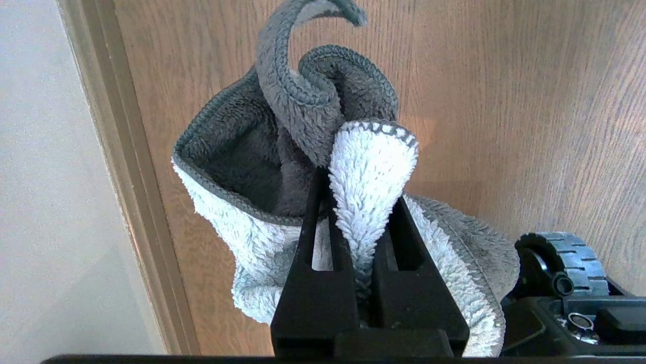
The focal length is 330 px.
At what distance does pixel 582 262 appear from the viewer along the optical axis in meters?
0.437

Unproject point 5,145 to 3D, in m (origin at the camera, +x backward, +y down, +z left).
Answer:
(-0.334, -0.042, 0.328)

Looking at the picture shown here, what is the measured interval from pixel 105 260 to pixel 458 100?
0.560m

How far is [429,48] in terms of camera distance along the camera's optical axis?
42.8 cm

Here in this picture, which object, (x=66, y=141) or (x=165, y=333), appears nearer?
(x=66, y=141)

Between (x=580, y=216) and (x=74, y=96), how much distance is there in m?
0.750

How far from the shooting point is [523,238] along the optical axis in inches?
20.23

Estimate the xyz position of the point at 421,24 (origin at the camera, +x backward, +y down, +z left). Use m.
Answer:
(-0.415, -0.207, -0.124)

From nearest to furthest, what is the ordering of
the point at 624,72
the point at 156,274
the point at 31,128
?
the point at 31,128
the point at 624,72
the point at 156,274

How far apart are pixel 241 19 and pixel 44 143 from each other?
10.85 inches

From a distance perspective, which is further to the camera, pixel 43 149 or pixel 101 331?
pixel 101 331

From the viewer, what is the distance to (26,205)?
1.193ft

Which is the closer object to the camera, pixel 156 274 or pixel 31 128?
pixel 31 128

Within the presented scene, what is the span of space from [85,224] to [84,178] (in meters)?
0.064

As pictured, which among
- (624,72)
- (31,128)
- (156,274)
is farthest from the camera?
(156,274)

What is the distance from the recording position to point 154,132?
0.494m

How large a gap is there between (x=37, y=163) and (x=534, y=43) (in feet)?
2.037

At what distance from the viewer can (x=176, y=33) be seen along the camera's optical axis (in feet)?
1.412

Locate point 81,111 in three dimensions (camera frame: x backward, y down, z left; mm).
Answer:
(-408, -94, 305)

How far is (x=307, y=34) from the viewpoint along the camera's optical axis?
42.5cm

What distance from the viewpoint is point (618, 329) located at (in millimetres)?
332

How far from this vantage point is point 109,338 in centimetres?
51.3

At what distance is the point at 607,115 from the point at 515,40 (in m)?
0.179
